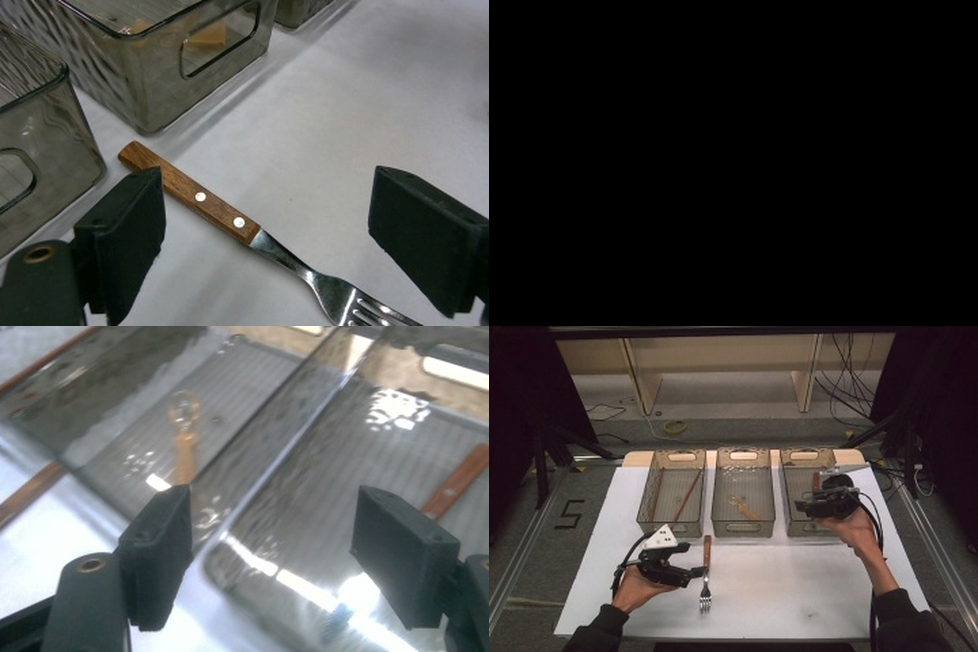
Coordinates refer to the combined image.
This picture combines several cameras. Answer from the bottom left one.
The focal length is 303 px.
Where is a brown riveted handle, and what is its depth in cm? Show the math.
Location: (460, 480)
Edge pixels: (452, 473), (468, 487)
Apparent span = sqrt((468 - 452)**2 + (487 - 473)**2) = 21 px
Real span ~ 1.6 cm
Depth = focal length * real span / apparent span = 303 * 1.6 / 21 = 23.1 cm
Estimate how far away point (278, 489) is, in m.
0.196
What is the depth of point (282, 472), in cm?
18.6
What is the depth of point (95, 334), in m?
0.272
